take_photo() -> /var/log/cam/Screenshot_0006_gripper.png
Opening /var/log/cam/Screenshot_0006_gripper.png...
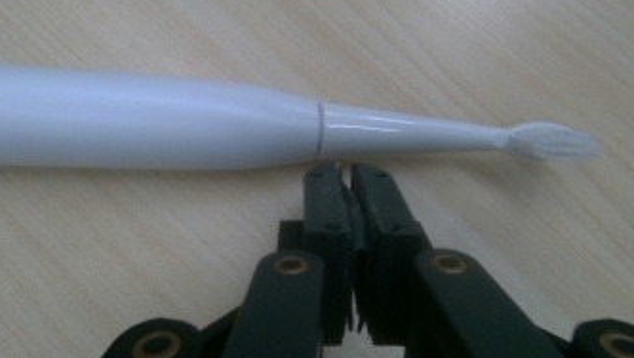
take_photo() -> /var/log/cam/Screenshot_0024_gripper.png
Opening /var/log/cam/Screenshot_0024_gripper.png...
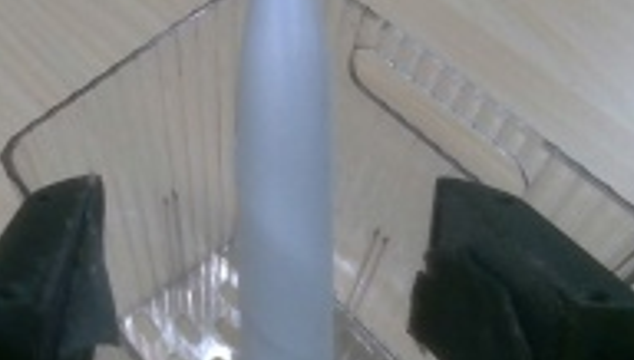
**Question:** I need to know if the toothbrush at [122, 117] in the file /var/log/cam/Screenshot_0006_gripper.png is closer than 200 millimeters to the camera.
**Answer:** Yes.

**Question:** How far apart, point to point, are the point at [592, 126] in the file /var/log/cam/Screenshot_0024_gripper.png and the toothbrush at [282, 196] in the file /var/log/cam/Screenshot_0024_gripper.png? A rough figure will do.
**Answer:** Roughly 198 millimeters.

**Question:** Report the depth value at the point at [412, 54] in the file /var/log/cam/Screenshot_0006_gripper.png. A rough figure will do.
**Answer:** Approximately 148 millimeters.

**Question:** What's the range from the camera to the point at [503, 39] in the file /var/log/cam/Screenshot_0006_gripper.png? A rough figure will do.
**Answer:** About 157 millimeters.

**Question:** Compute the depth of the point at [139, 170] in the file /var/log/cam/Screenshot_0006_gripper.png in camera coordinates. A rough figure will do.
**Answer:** Looks like 118 millimeters.

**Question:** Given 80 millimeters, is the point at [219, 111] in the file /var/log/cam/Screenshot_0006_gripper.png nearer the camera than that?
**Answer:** No.

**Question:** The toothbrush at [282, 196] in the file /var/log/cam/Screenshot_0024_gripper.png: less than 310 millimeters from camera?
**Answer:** Yes.

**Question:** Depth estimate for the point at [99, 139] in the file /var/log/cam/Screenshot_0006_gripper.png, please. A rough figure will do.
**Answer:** 103 millimeters, roughly.

